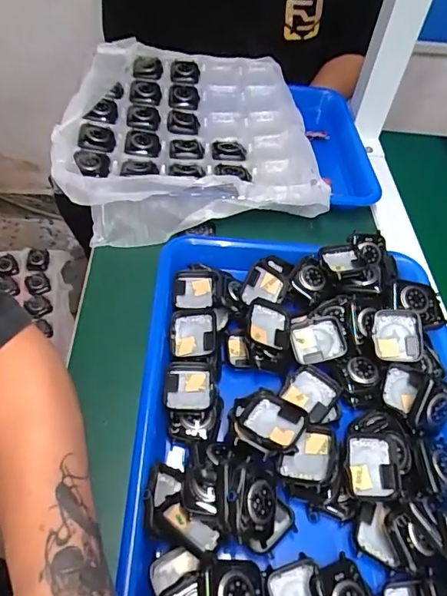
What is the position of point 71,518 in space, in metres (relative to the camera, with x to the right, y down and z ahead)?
(-0.077, 0.111, 0.232)

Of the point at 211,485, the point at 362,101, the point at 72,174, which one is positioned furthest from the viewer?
the point at 362,101

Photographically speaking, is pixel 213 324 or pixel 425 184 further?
pixel 425 184

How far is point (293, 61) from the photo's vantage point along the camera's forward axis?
1.008 metres

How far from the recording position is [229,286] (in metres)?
0.400

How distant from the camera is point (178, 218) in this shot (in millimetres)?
460

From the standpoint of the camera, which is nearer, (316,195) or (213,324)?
(213,324)

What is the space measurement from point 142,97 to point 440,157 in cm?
45.1

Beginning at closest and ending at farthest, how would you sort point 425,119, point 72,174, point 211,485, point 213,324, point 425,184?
point 211,485, point 213,324, point 72,174, point 425,184, point 425,119

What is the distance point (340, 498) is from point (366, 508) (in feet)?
0.060

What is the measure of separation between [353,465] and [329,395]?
5.6cm

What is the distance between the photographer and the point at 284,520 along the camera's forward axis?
29.9 cm

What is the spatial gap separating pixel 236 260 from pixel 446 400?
21.2 cm

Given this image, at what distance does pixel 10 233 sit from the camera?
4.706 feet

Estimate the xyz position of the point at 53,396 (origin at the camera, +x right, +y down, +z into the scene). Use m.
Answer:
(-0.109, 0.063, 0.297)

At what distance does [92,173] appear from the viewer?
456 mm

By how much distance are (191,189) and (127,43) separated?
11.48 inches

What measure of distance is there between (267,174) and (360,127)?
0.182 metres

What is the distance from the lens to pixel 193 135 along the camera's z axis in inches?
21.13

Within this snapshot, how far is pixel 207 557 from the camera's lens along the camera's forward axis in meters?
0.265

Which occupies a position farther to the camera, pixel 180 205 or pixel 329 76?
pixel 329 76

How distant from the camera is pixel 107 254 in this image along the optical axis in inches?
18.30

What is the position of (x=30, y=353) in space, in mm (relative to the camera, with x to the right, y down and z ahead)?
(-134, 39, 322)
